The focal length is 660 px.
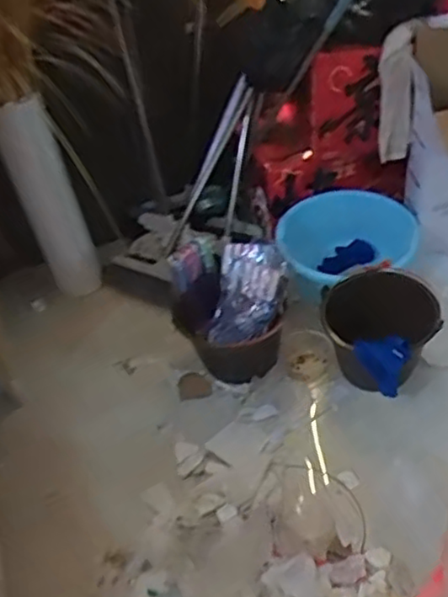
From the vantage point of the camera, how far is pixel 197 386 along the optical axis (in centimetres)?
164.5

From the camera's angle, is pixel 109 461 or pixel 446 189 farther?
pixel 446 189

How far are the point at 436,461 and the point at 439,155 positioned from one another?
2.538 ft

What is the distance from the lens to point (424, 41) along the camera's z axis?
5.268ft

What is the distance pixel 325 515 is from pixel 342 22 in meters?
1.111

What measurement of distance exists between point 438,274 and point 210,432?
2.497 feet

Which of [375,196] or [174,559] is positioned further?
[375,196]

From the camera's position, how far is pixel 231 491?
136.0 centimetres

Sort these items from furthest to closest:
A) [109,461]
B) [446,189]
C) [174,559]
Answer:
[446,189]
[109,461]
[174,559]

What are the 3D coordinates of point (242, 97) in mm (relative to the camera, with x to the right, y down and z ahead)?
(55, -485, 1755)

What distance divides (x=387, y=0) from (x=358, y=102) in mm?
224

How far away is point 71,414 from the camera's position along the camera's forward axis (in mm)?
1705

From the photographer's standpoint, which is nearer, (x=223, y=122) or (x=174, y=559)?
(x=174, y=559)

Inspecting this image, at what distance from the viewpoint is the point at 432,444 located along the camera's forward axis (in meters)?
1.399

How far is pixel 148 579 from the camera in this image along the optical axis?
49.86 inches

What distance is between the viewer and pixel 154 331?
1.817m

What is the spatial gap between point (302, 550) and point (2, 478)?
0.682m

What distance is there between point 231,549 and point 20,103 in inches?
42.01

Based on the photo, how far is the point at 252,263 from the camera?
1619mm

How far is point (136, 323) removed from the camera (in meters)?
1.840

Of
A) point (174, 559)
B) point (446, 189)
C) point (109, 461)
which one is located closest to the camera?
point (174, 559)

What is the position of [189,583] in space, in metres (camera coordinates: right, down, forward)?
(-0.073, 0.564, 1.247)

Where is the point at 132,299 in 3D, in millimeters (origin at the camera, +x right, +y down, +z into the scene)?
(-245, 14, 1901)
